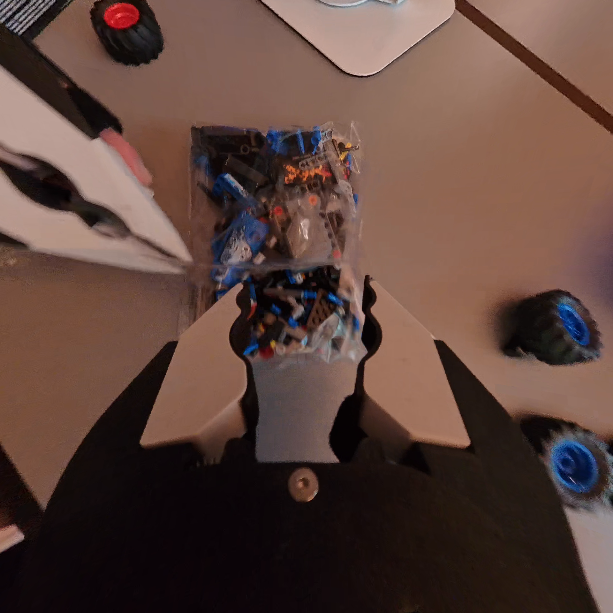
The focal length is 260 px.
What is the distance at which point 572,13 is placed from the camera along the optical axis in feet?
0.970

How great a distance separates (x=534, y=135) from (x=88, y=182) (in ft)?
1.231

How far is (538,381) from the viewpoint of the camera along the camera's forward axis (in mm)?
207

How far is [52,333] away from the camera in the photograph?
0.651 feet

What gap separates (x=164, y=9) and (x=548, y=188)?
0.431 metres

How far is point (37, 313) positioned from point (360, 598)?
275 mm

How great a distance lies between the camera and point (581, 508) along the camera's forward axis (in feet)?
0.543

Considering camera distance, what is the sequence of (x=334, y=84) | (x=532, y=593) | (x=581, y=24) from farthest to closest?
(x=581, y=24) > (x=334, y=84) > (x=532, y=593)

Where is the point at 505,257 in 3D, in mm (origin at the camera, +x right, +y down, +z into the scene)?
(177, -44, 229)

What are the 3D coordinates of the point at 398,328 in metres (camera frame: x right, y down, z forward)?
(0.035, 0.008, 0.097)

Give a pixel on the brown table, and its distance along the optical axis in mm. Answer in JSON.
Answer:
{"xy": [448, 199], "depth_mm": 239}

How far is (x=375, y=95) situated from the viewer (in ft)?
0.853

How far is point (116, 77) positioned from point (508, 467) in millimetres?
396

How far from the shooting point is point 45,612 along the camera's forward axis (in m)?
0.037

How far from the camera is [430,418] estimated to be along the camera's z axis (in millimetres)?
66

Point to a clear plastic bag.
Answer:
(275,212)

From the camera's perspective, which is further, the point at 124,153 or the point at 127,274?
the point at 127,274

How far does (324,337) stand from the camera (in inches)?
7.51

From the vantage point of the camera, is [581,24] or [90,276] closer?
[90,276]
